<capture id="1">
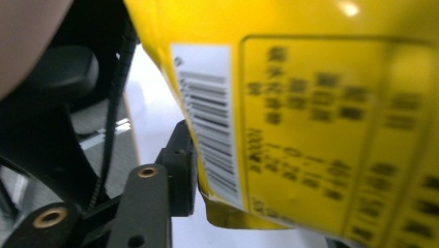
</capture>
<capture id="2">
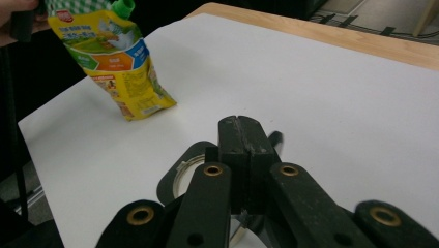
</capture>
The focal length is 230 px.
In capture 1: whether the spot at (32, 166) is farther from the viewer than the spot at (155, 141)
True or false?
true
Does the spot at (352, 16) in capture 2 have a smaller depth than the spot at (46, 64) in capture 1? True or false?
false
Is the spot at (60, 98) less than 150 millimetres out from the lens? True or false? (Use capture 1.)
false
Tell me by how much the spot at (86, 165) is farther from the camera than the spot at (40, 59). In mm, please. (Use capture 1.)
84 millimetres
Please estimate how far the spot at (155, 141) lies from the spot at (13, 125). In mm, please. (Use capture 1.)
143 millimetres
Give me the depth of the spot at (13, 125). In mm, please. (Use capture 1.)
225 millimetres
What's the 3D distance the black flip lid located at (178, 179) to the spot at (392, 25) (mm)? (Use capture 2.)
1821 millimetres
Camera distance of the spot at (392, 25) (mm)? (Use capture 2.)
1441 millimetres
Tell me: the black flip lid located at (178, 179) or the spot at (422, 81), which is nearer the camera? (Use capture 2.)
the black flip lid located at (178, 179)
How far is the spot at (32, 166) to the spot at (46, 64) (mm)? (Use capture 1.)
131 millimetres
